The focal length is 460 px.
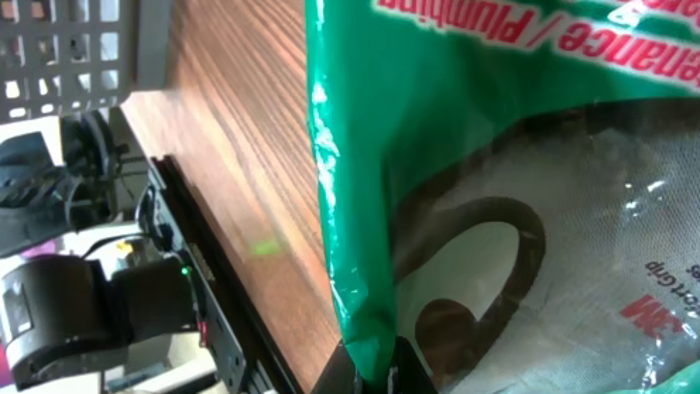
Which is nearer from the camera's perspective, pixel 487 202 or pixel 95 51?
pixel 487 202

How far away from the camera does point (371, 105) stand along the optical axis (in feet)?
0.26

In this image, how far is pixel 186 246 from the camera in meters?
0.41

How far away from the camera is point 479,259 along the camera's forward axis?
0.337 feet

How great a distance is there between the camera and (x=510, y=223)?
0.335ft

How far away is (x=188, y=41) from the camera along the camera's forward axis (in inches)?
15.42

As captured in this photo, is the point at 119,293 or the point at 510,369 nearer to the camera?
the point at 510,369

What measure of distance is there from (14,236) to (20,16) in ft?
6.65

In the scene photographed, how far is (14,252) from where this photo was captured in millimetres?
1970

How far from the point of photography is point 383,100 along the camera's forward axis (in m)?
0.08

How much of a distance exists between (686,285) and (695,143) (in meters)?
0.04

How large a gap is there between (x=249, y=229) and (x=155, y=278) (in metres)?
0.09

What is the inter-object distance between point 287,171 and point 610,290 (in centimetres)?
22.3

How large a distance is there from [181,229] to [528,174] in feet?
1.25

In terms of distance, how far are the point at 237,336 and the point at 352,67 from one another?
326 millimetres

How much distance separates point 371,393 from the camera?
7.9 cm

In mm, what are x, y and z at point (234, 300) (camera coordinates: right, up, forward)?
(-97, -87, 395)

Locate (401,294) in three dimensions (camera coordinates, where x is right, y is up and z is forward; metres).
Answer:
(0.011, -0.021, 0.099)

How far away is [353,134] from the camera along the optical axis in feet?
0.26

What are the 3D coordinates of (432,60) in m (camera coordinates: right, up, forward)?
(0.015, 0.025, 0.082)

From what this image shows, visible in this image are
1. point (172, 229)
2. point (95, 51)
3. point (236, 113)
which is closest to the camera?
point (236, 113)

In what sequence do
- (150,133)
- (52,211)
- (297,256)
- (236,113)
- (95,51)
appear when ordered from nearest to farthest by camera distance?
(297,256) < (236,113) < (95,51) < (150,133) < (52,211)

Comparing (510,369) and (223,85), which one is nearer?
(510,369)
